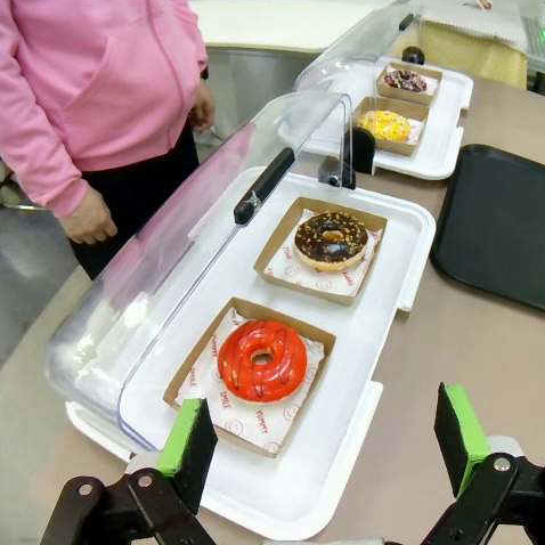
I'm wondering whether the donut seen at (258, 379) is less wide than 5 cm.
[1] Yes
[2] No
2
